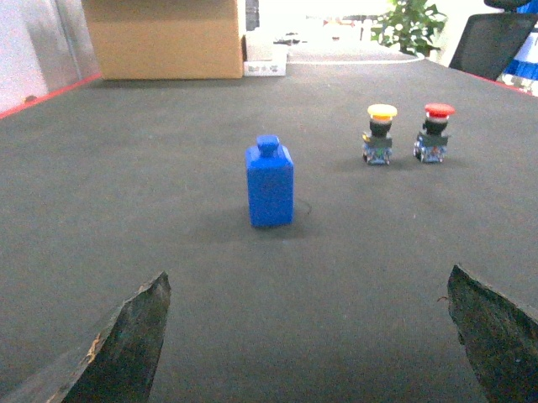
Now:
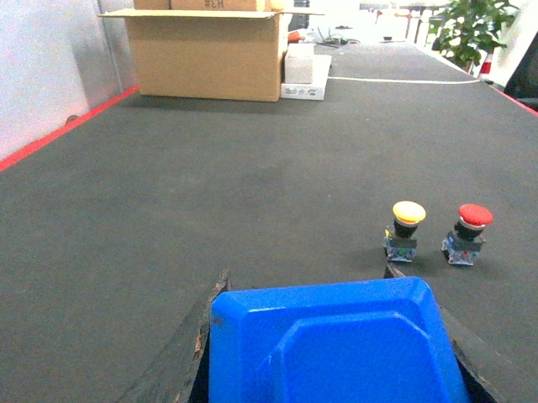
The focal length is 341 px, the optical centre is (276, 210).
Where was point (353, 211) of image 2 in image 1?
[329, 138]
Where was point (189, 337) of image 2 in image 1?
on the gripper
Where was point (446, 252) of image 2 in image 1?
[418, 154]
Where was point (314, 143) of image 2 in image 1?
[283, 101]
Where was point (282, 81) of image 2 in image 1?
[245, 59]
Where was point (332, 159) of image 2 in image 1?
[302, 109]
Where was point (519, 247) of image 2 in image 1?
[478, 148]
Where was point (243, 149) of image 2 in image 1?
[215, 108]
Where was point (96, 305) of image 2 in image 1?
[89, 213]
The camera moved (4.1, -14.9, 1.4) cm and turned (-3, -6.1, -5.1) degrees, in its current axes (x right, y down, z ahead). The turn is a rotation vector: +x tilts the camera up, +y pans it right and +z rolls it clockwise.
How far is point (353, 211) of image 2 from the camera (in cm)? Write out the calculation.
Match in image 1: (329, 138)
Lens distortion: small
Corrected for the turn = (329, 138) rotated by (3, 6.1, 5.1) degrees = (375, 124)
Disparity in y = 124 - 211 = -87 px
Pixels from centre = 124 - 210 = -86 px
Depth = (focal length * move down - pixels from centre * move ahead) / disparity = (341 * (-14.9) - (-86) * 1.4) / (-87) = (-5080.9 - (-120.4)) / (-87) = -4960.5 / (-87) = 57.0 cm
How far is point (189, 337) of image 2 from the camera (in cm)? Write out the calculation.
Match in image 1: it moves with the camera, so can't triangulate
Estimated depth ~ 7.2 cm
